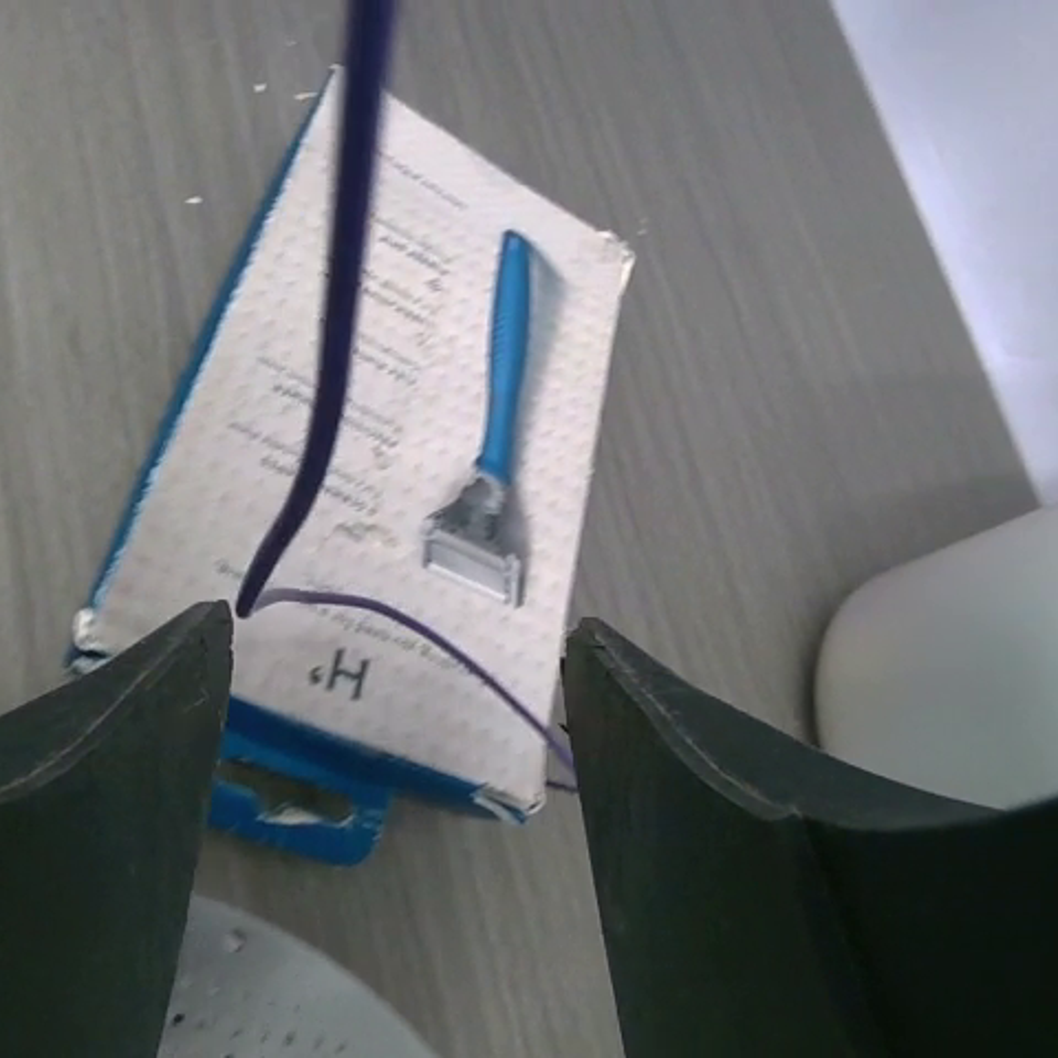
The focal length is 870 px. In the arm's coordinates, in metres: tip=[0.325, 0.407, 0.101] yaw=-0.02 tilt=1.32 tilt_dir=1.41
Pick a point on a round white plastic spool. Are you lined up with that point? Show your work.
Round white plastic spool: pixel (261, 992)
Spot straight below the gripper: (293, 686)
Gap right in the image ≈ -0.014 m
Gap up in the image ≈ -0.056 m
Image right, in the arm's axes = (cos(yaw), sin(yaw)) = (cos(-0.02), sin(-0.02)) = (1.000, -0.020)
Image up, in the arm's axes = (-sin(yaw), cos(yaw)) = (0.020, 1.000)
Move = gap right × image right + gap up × image up = -0.014 × (1.000, -0.020) + (-0.056) × (0.020, 1.000) = (-0.015, -0.056) m
New position = tip + move = (0.325, 0.407) + (-0.015, -0.056) = (0.310, 0.351) m
Length of the move = √((-0.015)² + (-0.056)²) = 0.058 m
Lined up (within 0.02 m)? 0.058 ≥ 0.02, so no
